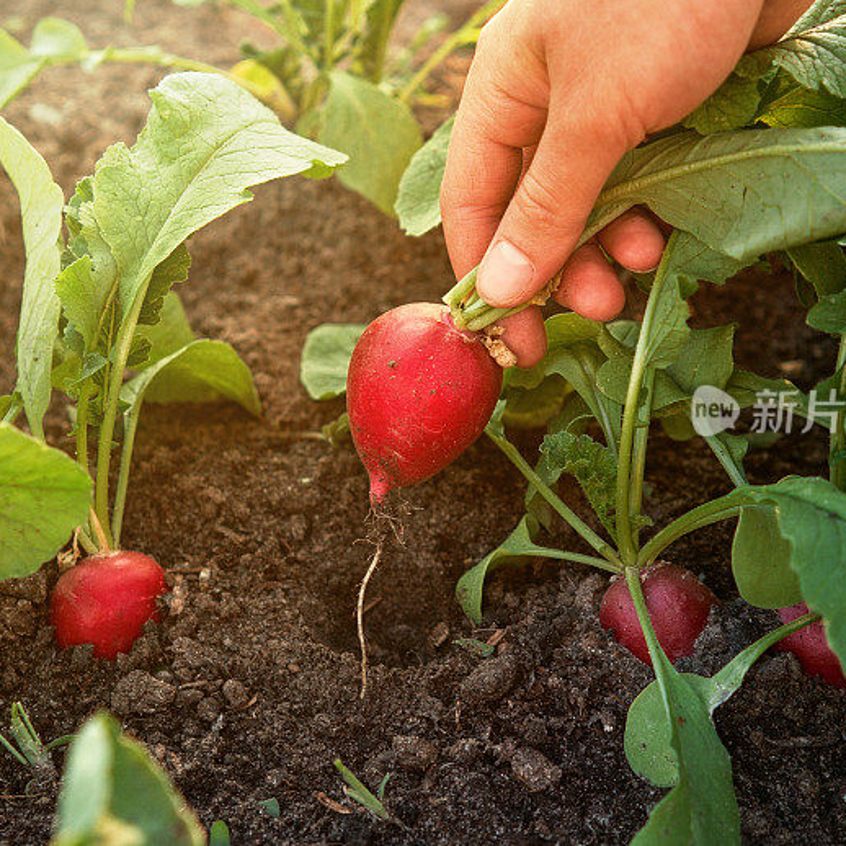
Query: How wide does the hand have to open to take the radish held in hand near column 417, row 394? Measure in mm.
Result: That'd be about 41 mm.
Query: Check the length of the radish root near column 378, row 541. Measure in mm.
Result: Best guess, 54 mm.
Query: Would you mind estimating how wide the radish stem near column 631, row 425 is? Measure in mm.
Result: Roughly 6 mm.
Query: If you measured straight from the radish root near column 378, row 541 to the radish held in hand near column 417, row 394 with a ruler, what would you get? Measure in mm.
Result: About 44 mm apart.
